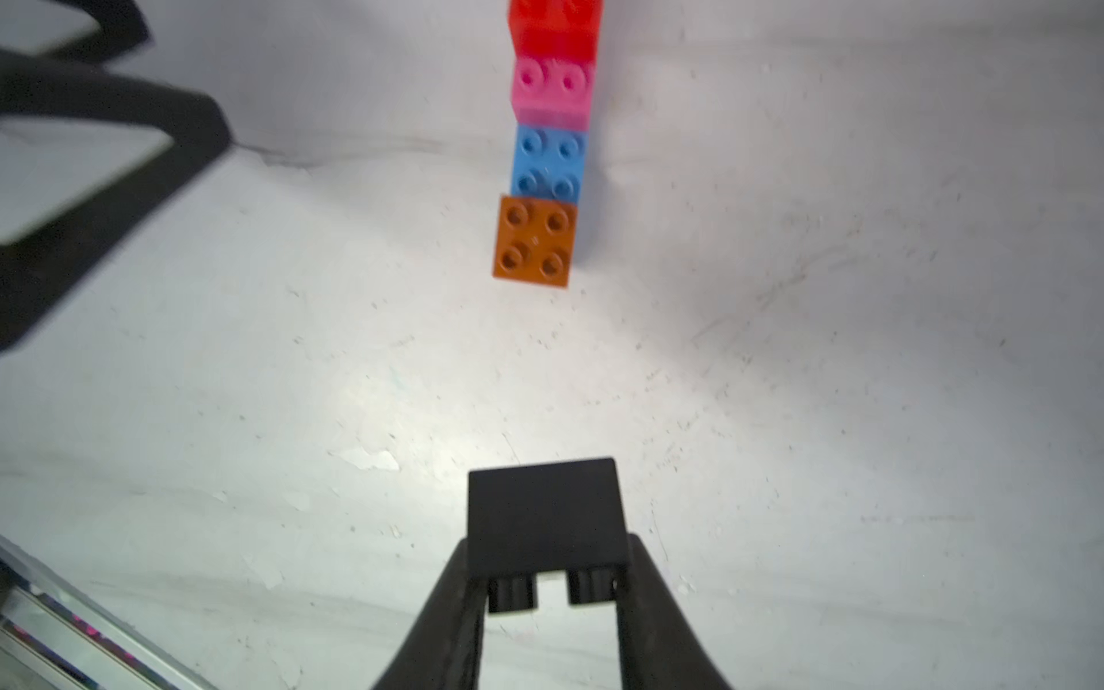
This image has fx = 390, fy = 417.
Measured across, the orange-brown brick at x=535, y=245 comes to 3.1 cm.
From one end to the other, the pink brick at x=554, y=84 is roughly 3.1 cm.
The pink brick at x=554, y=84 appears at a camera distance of 15.0 cm.
